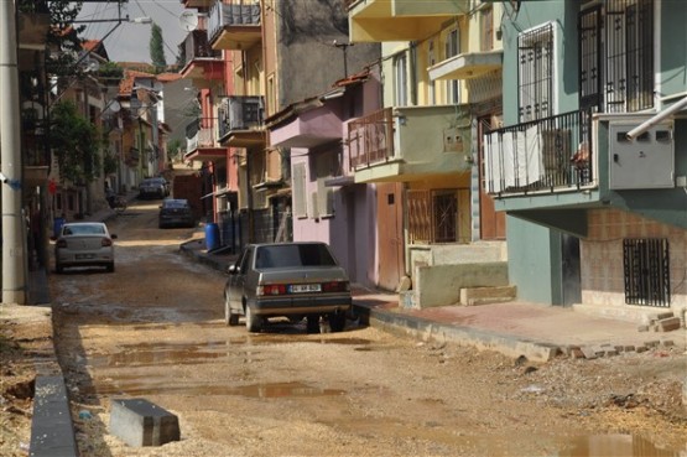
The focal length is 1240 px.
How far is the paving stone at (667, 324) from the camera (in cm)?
1598.4
